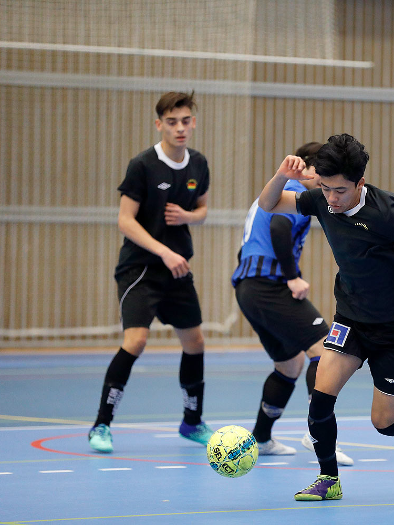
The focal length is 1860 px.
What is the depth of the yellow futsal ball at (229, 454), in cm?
832.8
